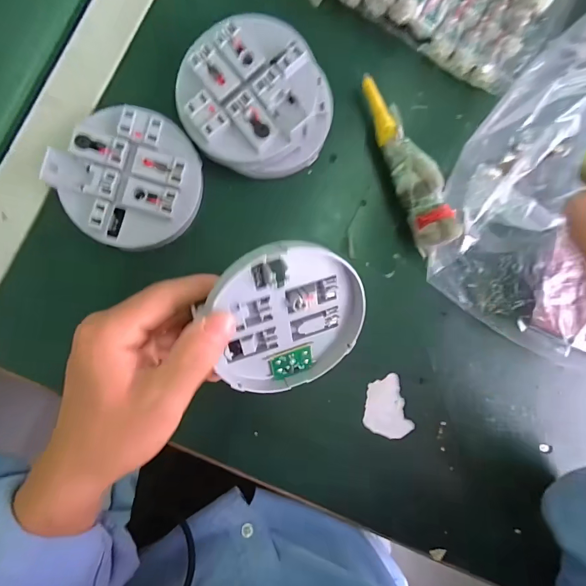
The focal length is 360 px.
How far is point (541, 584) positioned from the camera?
29.0 centimetres

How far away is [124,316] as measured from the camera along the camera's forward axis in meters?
0.194

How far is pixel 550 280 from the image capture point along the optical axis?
0.301 meters

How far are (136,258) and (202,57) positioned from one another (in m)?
0.198

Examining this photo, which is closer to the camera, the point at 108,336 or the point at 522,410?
the point at 108,336

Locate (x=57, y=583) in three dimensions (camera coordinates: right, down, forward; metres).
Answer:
(-0.148, 0.183, 0.209)

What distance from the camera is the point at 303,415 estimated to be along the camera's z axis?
393 millimetres

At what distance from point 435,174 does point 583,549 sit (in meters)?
0.298

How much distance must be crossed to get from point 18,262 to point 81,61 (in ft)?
0.540

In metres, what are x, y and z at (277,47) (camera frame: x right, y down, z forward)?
(-0.012, -0.177, 0.272)

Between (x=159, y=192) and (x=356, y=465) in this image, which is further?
(x=356, y=465)

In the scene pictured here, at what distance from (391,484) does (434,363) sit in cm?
13.3

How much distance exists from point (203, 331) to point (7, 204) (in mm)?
207

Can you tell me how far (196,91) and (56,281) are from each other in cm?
20.2

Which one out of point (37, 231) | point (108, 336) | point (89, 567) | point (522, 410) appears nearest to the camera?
point (108, 336)

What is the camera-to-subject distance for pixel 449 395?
13.39 inches

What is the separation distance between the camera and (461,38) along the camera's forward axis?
320 mm

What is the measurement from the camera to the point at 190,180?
10.97 inches

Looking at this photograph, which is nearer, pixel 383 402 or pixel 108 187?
pixel 108 187

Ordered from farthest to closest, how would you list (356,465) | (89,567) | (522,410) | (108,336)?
(356,465), (522,410), (89,567), (108,336)

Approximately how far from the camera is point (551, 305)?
0.985ft

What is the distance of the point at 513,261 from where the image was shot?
12.03 inches

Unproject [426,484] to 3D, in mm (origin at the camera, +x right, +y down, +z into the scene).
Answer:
(131, 189, 344)
